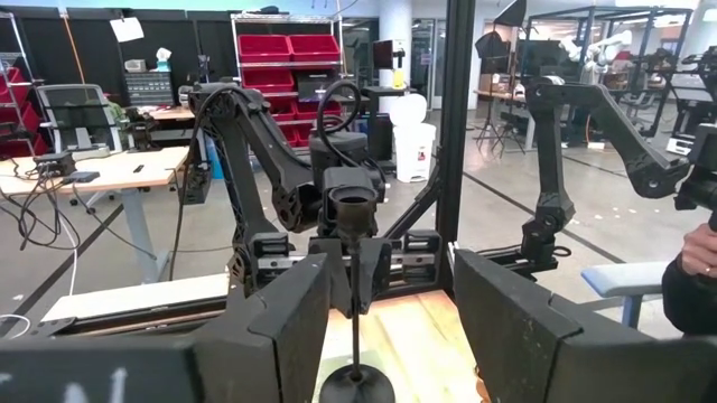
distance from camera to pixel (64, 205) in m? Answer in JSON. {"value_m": 3.31}
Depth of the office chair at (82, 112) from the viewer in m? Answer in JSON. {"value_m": 3.09}
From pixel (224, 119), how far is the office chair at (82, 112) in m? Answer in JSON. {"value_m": 3.42}
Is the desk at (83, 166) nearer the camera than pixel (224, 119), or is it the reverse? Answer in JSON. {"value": "pixel (224, 119)"}
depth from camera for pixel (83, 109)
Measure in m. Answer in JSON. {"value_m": 3.08}
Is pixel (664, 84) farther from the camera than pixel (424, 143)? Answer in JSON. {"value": true}
